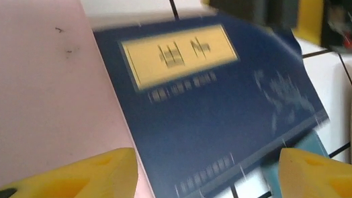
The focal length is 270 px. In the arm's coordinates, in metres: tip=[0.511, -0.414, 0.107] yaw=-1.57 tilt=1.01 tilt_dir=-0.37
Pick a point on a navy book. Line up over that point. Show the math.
Navy book: pixel (212, 103)
Going straight down, the gripper lands at: (140, 172)
Error right in the image ≈ 0.048 m
Error up in the image ≈ 0.048 m
Image right, in the arm's axes = (cos(yaw), sin(yaw)) = (cos(-1.57), sin(-1.57)) = (0.001, -1.000)
Image up, in the arm's axes = (-sin(yaw), cos(yaw)) = (1.000, 0.001)
Move = error right * image right + error up * image up = 0.048 * (0.001, -1.000) + 0.048 * (1.000, 0.001) = (0.048, -0.048) m
Goal = tip + move = (0.511, -0.414) + (0.048, -0.048) = (0.559, -0.462) m
Distance to move = sqrt(0.048^2 + (-0.048)^2) = 0.068 m
Lined up to begin with (within 0.02 m)? 0.068 >= 0.02, so no
